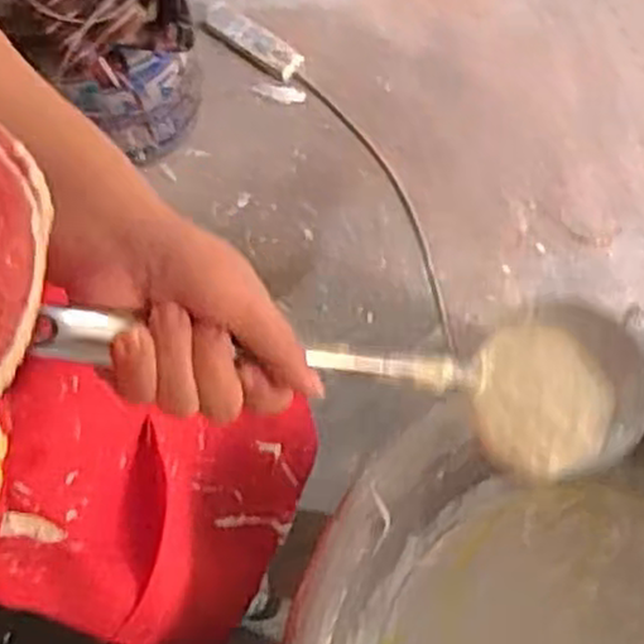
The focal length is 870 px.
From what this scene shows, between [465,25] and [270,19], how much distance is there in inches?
14.44

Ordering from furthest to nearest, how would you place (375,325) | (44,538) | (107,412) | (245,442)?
(375,325)
(245,442)
(107,412)
(44,538)

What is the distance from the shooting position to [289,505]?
0.861 m

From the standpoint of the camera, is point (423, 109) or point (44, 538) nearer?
point (44, 538)

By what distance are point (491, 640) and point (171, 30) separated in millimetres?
837

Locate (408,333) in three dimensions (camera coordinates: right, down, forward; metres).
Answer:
(0.146, 0.020, 1.466)

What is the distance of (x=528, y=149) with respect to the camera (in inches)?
64.69

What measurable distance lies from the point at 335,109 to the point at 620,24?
1.825ft

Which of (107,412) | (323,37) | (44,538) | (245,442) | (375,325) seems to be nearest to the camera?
(44,538)

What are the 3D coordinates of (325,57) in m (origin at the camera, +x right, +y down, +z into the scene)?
(0.006, -0.503, 1.672)

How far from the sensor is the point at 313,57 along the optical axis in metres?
1.673

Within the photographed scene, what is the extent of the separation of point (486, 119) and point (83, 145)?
1.399 m

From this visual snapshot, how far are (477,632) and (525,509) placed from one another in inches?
4.54

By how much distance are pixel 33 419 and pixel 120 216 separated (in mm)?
128

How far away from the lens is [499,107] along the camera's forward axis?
164.9 centimetres

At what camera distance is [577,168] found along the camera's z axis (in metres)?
1.625

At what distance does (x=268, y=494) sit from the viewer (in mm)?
785

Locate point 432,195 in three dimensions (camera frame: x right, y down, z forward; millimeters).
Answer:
(213, -244, 1676)

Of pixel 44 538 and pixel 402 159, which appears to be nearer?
pixel 44 538

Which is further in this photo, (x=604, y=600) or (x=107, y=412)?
(x=604, y=600)

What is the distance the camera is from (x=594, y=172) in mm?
1621

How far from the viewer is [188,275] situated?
35.6cm

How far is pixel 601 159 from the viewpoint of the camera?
161.6cm
